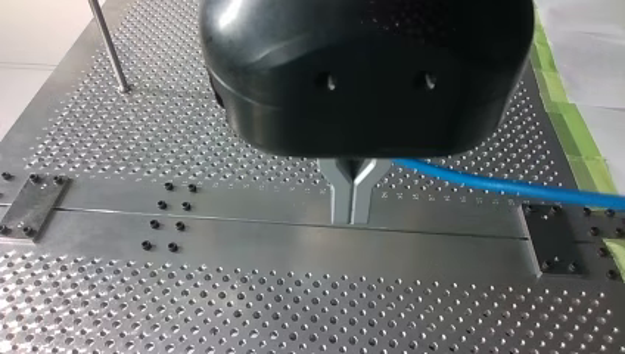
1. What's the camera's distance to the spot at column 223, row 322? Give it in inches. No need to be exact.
I'd say 18 in.
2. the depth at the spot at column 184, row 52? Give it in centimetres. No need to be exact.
Estimated at 78 cm.
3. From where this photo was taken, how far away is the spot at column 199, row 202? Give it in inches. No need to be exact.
22 in, roughly.
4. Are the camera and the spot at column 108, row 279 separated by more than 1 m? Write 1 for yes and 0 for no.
0
